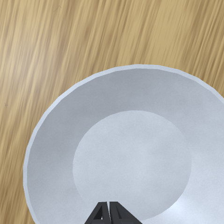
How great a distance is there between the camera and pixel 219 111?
247 mm

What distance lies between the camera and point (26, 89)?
0.24m

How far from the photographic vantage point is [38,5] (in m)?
0.23

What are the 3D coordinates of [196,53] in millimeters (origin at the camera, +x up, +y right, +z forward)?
(46, 66, 255)

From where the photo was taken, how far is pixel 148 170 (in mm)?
269

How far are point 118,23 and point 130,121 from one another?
0.08 metres

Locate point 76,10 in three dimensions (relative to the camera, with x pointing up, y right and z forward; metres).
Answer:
(0.076, -0.027, 0.236)

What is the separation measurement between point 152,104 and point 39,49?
9.8 centimetres

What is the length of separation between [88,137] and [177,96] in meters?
0.08

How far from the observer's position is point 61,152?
251 mm

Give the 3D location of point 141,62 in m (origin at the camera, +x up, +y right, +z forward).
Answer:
(0.039, 0.023, 0.251)

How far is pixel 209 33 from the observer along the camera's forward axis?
0.25 meters

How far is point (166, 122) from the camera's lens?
10.28 inches

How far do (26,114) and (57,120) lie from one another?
0.103 feet

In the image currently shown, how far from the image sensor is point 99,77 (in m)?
0.23

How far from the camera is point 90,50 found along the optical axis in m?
0.24
